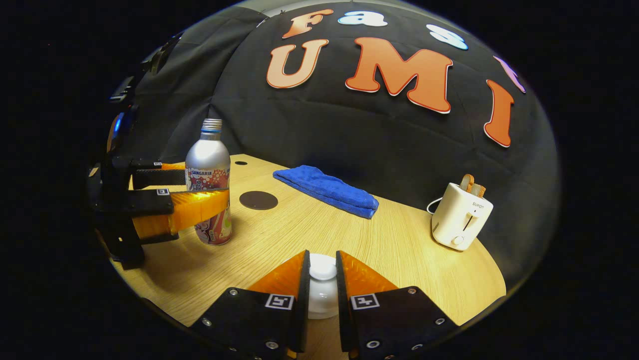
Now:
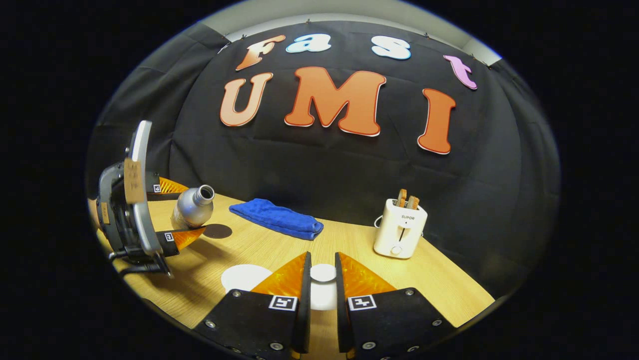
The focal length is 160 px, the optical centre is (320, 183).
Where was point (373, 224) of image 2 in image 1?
[426, 208]
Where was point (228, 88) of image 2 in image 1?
[276, 53]
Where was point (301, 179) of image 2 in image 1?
[360, 149]
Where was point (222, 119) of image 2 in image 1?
[269, 82]
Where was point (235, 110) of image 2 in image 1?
[285, 72]
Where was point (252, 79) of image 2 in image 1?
[304, 44]
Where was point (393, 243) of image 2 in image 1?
[456, 232]
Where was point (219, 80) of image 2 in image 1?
[263, 48]
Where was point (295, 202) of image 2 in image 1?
[349, 174]
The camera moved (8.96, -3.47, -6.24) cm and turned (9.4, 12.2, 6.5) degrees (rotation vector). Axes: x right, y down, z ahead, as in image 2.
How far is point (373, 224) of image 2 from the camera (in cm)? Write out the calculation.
Match in image 1: (426, 208)
Lens distortion: too large to triangulate
Depth: about 65.0 cm
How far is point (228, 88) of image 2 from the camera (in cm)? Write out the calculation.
Match in image 1: (276, 53)
Lens distortion: too large to triangulate
Depth: about 62.2 cm
